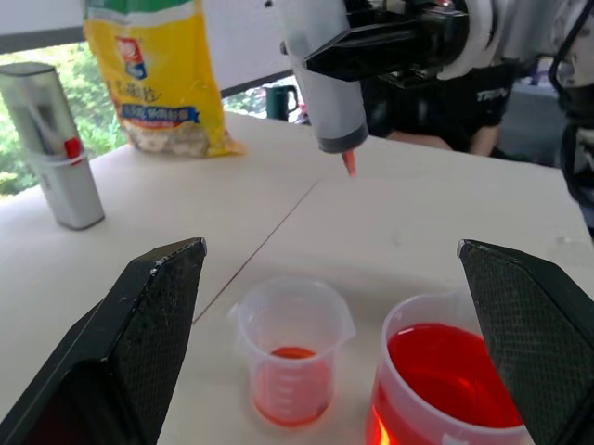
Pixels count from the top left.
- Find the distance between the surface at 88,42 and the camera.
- 58 cm.
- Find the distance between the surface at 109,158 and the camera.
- 63 cm.
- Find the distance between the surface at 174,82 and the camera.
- 55 cm.
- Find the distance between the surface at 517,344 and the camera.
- 7 cm.
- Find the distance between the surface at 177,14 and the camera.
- 51 cm.
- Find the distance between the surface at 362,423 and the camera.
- 27 cm.
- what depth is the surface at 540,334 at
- 7 cm.
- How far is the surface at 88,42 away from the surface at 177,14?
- 18 cm.
